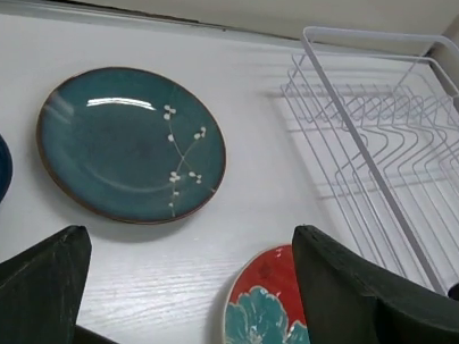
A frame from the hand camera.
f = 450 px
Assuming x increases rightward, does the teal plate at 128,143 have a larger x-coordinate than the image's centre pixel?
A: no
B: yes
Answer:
A
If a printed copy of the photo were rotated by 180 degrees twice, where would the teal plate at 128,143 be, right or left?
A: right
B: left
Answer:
B
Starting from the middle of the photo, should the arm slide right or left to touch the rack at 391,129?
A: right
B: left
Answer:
A
